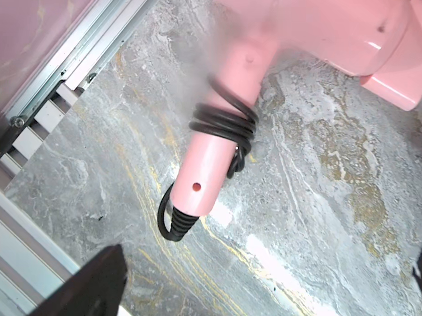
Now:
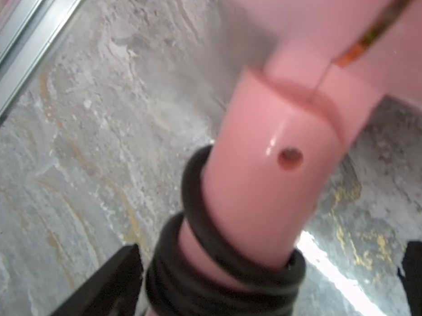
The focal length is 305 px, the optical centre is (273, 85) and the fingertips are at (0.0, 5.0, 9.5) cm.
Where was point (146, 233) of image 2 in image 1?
[175, 135]
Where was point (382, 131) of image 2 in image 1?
[292, 69]
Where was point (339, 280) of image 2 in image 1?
[277, 148]
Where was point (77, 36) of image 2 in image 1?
[139, 32]
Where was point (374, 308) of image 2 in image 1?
[295, 160]
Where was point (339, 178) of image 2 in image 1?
[274, 94]
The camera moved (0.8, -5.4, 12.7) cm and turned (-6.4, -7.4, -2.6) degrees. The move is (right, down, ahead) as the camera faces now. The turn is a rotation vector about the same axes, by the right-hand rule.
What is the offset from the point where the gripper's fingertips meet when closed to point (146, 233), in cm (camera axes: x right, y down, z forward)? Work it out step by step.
Match in image 1: (175, 135)
Lens distortion: small
With the camera's turn undone = (175, 135) rotated by (6.4, 7.4, 2.6) degrees = (216, 96)
Disparity in y = 96 - 233 = -137 px
Pixels from centre = 96 - 85 = 11 px
Depth = (focal length × move down - pixels from centre × move ahead) / disparity = (305 × (-5.4) - 11 × 12.7) / (-137) = (-1647 - 139.7) / (-137) = -1786.7 / (-137) = 13.0 cm
Right of the camera ≈ -5.5 cm
Down from the camera ≈ 6.0 cm
Offset = (right, down, depth) - fingertips = (-5.5, 6.0, 13.0) - (0.0, 5.0, 9.5) = (-5.5, 1.0, 3.5) cm
Between the fingers? no
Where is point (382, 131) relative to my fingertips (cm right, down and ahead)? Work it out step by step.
Match in image 1: (292, 69)
Lens distortion: small
With the camera's turn undone = (292, 69) rotated by (6.4, 7.4, 2.6) degrees = (334, 36)
Disparity in y = 36 - 131 = -95 px
Pixels from centre = 36 - 85 = -49 px
Depth = (focal length × move down - pixels from centre × move ahead) / disparity = (305 × (-5.4) - (-49) × 12.7) / (-95) = (-1647 - (-622.3)) / (-95) = -1024.7 / (-95) = 10.8 cm
Right of the camera = (x - centre x) × depth / focal length = (382 - 273) × 10.8 / 305 = 3.9 cm
Down from the camera = (y - centre y) × depth / focal length = (131 - 85) × 10.8 / 305 = 1.6 cm
Offset = (right, down, depth) - fingertips = (3.9, 1.6, 10.8) - (0.0, 5.0, 9.5) = (3.9, -3.4, 1.3) cm
Between the fingers? no
